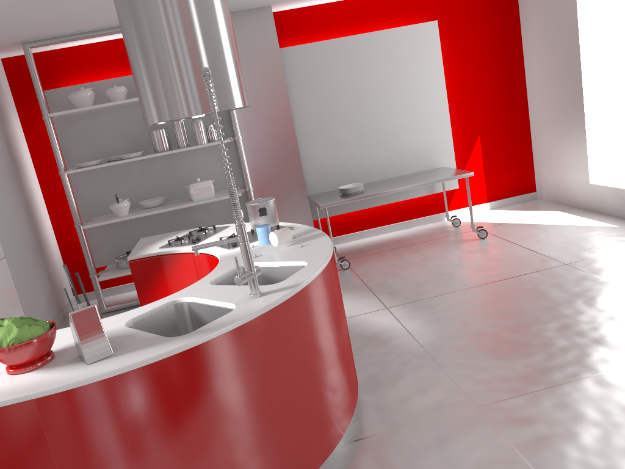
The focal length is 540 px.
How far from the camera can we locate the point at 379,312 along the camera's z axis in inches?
160

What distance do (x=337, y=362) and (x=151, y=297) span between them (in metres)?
1.53

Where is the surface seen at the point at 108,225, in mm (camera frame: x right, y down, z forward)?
(-2081, -96, 5518)

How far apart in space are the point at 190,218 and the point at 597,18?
14.7ft

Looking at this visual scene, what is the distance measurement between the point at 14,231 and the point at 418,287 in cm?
353

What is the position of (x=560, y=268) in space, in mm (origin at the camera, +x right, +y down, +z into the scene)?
(1950, 266, 4255)

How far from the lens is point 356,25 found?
19.1 feet

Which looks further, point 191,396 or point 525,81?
point 525,81

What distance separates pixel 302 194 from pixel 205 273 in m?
2.57

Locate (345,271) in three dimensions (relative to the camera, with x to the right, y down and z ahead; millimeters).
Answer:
(315, 356, 5220)

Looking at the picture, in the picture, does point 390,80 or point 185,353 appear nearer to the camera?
point 185,353

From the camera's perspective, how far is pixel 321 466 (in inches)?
94.2

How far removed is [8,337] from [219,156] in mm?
3912

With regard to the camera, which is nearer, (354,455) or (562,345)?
(354,455)

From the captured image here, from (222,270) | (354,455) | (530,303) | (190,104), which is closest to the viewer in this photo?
(354,455)

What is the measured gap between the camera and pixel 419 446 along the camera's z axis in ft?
8.13

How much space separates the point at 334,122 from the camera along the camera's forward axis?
5.69 m

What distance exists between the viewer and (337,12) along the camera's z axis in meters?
5.77

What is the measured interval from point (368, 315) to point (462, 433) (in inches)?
63.5

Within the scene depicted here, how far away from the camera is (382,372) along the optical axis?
3196 mm

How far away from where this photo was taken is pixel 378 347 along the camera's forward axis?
352 centimetres

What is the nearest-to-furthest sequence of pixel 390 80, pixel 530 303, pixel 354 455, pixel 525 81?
pixel 354 455 < pixel 530 303 < pixel 390 80 < pixel 525 81

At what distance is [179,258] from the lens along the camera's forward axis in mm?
3382
